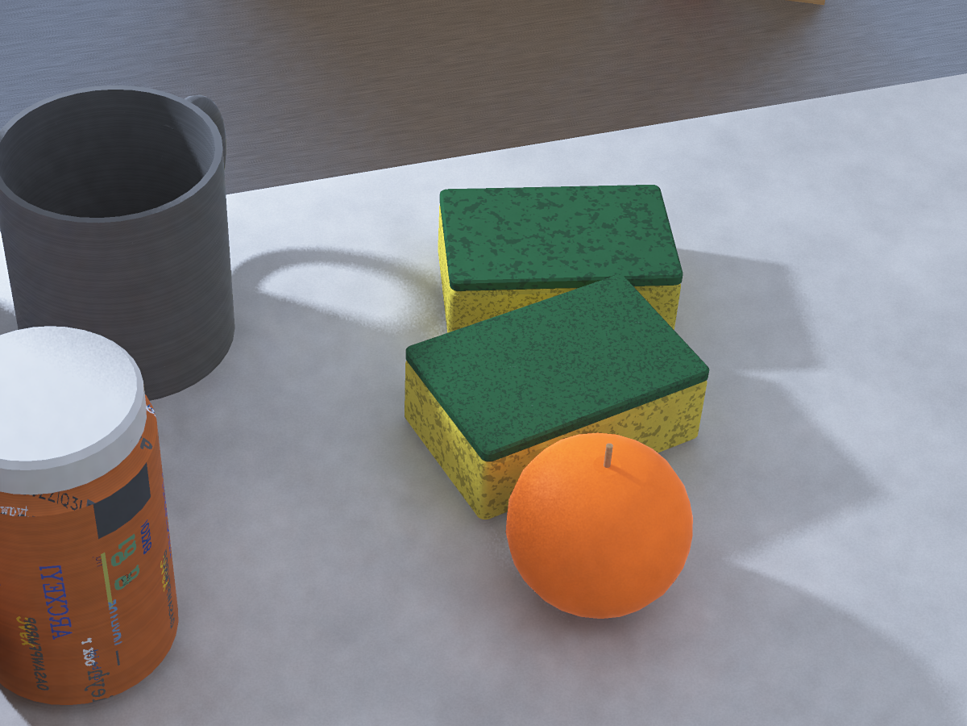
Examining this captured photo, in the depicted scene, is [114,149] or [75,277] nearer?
[75,277]

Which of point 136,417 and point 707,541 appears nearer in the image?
point 136,417

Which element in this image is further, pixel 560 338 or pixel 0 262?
pixel 0 262

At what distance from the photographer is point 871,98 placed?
0.936 m

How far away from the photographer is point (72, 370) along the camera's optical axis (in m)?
0.581

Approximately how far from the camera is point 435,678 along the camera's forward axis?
65.1 cm

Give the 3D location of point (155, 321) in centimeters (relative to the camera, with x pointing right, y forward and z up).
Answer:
(-13.2, 72.2, 1.7)

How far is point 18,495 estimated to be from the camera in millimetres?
561

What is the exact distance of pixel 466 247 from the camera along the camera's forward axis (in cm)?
77.6

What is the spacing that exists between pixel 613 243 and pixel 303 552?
0.200 meters

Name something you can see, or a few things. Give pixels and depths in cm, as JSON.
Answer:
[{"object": "sponge", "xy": [552, 247], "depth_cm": 77.9}]

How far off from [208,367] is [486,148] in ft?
4.750

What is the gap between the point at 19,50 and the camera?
7.503 feet

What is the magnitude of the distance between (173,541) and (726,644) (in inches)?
8.46

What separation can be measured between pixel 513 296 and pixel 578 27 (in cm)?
167.5

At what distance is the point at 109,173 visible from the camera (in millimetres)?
774

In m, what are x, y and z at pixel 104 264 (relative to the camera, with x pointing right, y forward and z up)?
(-0.147, 0.695, 0.038)

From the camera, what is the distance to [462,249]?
2.543ft
